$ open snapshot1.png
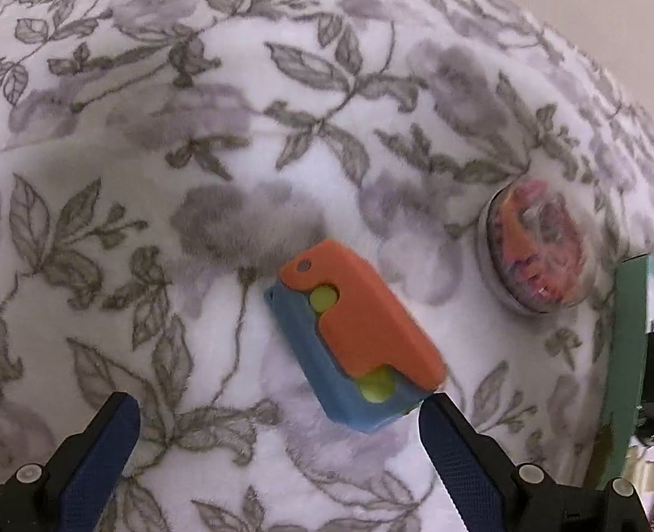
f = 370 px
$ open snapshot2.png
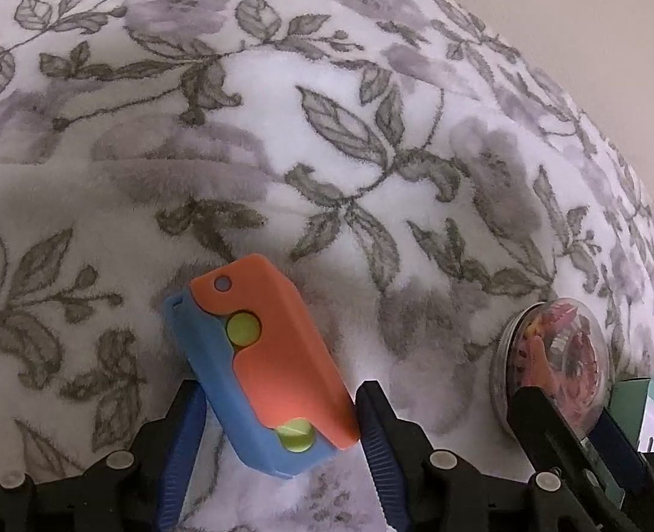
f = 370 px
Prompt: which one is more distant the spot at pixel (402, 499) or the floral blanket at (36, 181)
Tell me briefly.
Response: The floral blanket at (36, 181) is the farther one.

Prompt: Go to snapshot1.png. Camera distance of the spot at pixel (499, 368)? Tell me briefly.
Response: Estimated at 16.9 cm.

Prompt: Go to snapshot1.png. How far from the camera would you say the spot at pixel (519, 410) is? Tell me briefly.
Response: Maybe 16.6 cm.

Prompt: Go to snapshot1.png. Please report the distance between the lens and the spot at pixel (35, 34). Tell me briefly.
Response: About 16.5 cm.

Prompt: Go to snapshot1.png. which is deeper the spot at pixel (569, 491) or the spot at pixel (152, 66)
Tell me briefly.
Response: The spot at pixel (152, 66) sits farther back.

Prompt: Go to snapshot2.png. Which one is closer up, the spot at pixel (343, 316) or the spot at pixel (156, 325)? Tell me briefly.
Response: It's the spot at pixel (156, 325).

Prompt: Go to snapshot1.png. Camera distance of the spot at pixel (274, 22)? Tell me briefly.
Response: 19.4 cm from the camera.

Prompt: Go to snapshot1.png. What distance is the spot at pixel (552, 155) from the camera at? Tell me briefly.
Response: Approximately 21.3 cm.

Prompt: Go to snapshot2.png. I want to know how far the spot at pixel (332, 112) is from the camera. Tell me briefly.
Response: About 16.9 cm from the camera.

